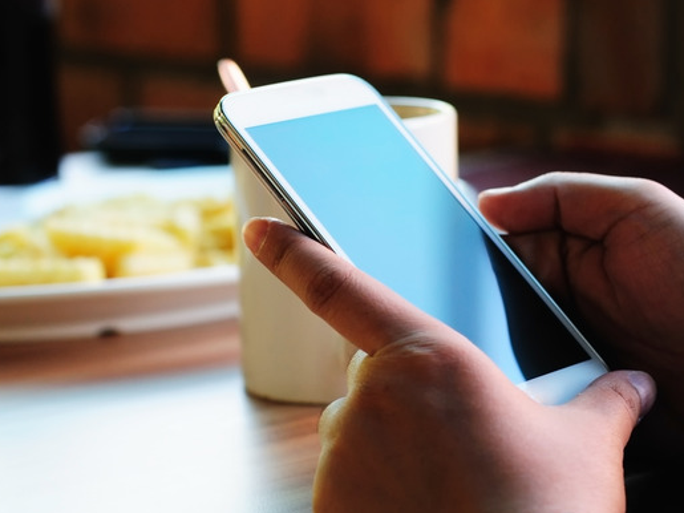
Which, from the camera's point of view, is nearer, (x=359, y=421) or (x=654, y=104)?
(x=359, y=421)

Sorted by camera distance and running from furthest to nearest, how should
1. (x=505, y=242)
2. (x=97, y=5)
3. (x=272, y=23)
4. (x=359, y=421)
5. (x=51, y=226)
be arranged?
1. (x=97, y=5)
2. (x=272, y=23)
3. (x=51, y=226)
4. (x=505, y=242)
5. (x=359, y=421)

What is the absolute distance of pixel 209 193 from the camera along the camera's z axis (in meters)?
0.94

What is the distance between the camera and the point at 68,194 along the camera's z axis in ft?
3.46

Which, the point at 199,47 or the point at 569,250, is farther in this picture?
the point at 199,47

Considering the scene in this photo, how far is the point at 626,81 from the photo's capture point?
126 centimetres

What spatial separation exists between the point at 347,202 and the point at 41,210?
1.57ft

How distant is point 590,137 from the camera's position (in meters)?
1.32

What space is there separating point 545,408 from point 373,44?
1.07 meters

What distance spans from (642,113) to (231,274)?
26.6 inches

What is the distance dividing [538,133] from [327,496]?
38.0 inches

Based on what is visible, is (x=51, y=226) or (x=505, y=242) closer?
(x=505, y=242)

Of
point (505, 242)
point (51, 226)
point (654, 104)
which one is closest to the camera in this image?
point (505, 242)

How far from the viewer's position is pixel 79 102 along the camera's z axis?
197 cm

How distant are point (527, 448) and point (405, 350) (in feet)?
0.19

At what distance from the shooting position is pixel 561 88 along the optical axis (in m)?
1.33

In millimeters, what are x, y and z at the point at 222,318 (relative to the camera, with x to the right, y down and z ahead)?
(-73, 38, 755)

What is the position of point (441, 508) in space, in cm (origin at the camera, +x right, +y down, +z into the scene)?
(4, 9, 44)

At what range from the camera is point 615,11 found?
4.11ft

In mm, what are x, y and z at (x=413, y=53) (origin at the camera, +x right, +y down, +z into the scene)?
(84, -237, 1460)

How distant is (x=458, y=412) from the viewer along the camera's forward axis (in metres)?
0.45

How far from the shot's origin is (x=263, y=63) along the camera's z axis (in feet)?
5.39

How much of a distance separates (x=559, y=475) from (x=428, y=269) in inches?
4.9
